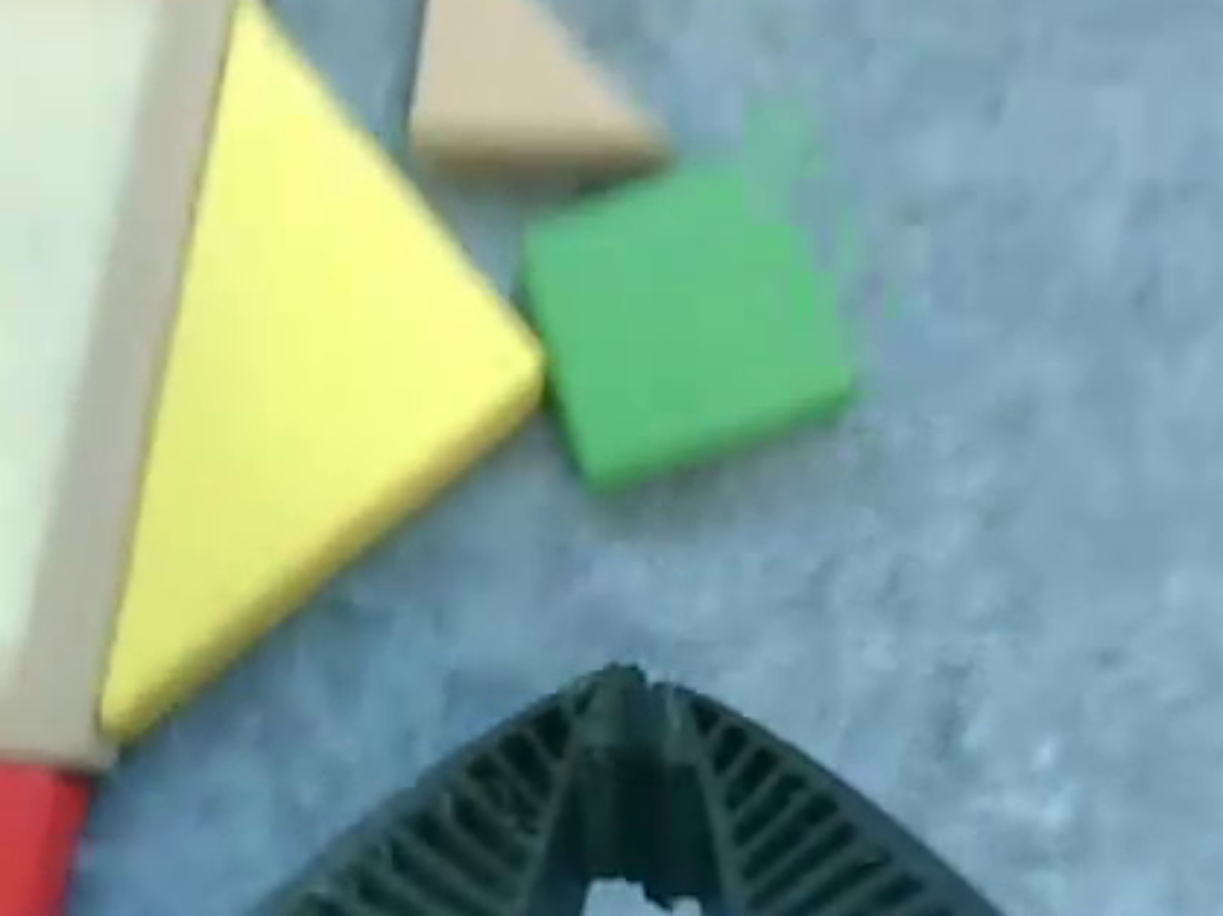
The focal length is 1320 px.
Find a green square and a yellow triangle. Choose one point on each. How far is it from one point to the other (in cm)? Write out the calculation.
Green square: pixel (689, 323), depth ≈ 16.3 cm
Yellow triangle: pixel (320, 384), depth ≈ 16.4 cm
Difference across the image ≈ 4.7 cm
Depth difference = 16.4 − 16.3 = 0.1 cm
Distance = √(difference across the image² + depth difference²) = √(4.7² + 0.1²) = 4.7 cm
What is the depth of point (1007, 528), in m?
0.165
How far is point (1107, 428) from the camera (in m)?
0.167
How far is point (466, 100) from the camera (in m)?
0.172
